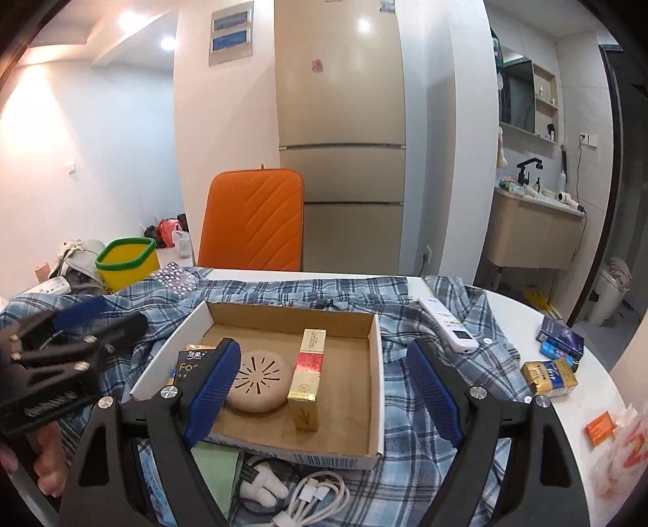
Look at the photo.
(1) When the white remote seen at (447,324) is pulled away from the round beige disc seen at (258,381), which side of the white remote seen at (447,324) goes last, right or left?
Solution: left
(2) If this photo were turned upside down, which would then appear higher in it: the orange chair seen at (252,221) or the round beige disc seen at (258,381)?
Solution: the round beige disc
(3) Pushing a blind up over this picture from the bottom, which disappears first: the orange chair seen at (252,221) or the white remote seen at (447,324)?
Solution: the white remote
